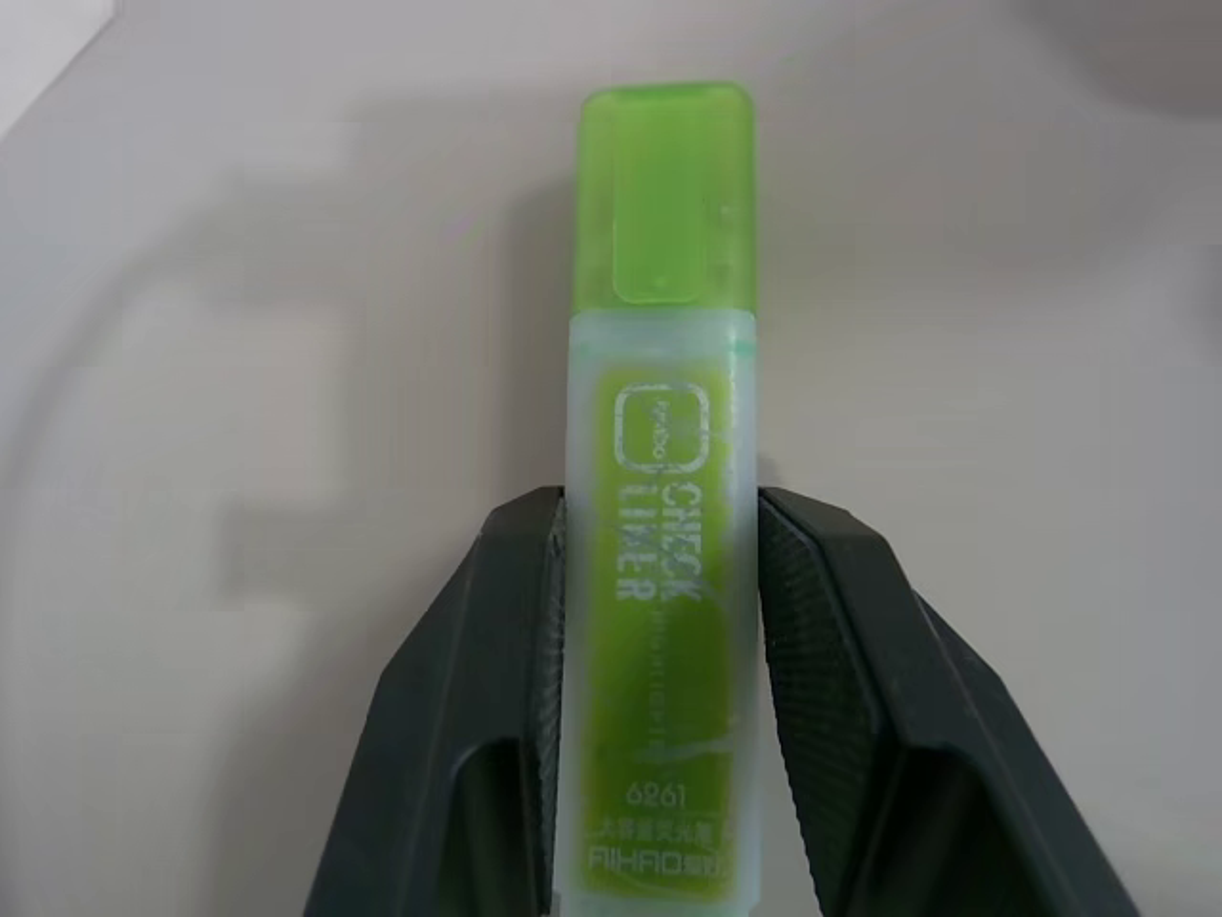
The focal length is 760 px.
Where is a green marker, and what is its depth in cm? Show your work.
Position in the image: (659, 812)
Endpoints: (568, 500), (755, 500)
Span in the image = 755 - 568 = 187 px
Physical span: about 2.2 cm
Depth = focal length * physical span / span in the image = 760 * 2.2 / 187 = 8.9 cm
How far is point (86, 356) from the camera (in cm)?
12.4
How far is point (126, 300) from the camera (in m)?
0.125
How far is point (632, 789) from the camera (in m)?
0.086
